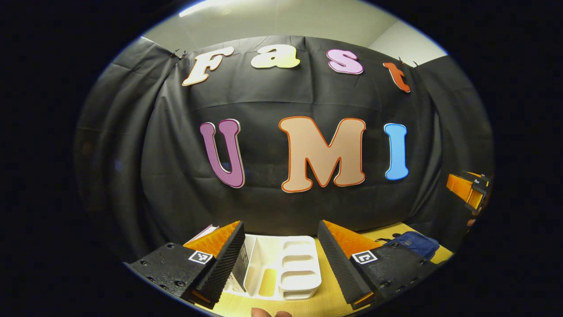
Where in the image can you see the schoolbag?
[416, 243]

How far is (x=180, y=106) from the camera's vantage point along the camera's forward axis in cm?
53.2

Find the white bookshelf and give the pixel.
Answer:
[282,270]

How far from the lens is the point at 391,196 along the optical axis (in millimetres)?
517

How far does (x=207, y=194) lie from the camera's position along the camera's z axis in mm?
587

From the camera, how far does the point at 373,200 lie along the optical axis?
20.61 inches

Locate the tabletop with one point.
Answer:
(329, 301)

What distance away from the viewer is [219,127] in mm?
531

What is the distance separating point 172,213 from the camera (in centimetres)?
52.8

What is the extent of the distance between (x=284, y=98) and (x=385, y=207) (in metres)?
0.736

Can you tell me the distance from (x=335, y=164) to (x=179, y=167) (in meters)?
0.701

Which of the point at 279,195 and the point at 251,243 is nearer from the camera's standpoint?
the point at 251,243

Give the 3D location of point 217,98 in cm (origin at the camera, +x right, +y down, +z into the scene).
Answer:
(-28.0, -30.3, 53.1)

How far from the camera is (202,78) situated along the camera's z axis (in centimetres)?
52.7

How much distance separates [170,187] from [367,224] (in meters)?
1.006

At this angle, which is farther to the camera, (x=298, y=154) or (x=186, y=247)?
(x=298, y=154)

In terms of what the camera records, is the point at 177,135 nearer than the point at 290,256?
No

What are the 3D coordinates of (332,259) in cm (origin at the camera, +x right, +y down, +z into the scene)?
(4.1, 9.0, 8.0)

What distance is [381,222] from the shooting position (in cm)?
53.5

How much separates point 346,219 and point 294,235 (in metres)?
0.255
